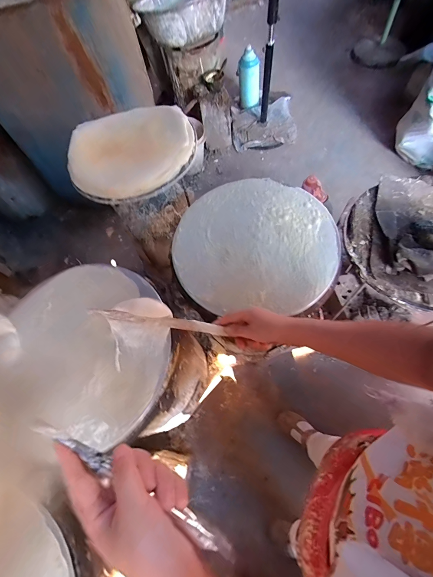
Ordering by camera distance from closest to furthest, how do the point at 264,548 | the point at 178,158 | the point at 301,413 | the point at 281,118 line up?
the point at 178,158, the point at 264,548, the point at 301,413, the point at 281,118

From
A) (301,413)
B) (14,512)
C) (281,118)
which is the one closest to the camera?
(14,512)

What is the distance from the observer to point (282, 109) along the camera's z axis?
7.271ft

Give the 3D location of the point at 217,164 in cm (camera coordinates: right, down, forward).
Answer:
(0.5, -95.3, 205.8)

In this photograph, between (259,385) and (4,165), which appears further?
(4,165)

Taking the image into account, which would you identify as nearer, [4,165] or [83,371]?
[83,371]

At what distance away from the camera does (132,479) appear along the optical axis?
22.8 centimetres

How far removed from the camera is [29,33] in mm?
1069

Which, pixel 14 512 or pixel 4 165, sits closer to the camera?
pixel 14 512

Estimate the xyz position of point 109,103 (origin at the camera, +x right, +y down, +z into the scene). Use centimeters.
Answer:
(-53.0, -91.9, 133.2)

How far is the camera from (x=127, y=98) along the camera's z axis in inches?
53.93

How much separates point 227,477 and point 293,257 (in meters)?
1.02

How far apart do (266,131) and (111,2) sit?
3.967 ft

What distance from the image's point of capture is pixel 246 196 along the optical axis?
66.8 cm

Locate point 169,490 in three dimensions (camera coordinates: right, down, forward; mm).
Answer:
(-41, 178, 236)

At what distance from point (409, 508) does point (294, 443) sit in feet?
3.64

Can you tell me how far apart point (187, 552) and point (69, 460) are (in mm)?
126

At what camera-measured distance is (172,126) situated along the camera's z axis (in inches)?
30.74

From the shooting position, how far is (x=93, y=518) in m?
0.22

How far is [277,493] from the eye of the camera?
1092 mm

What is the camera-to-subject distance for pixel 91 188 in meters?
0.73

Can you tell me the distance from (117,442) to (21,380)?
21.7 cm

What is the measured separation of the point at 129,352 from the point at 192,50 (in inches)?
80.99
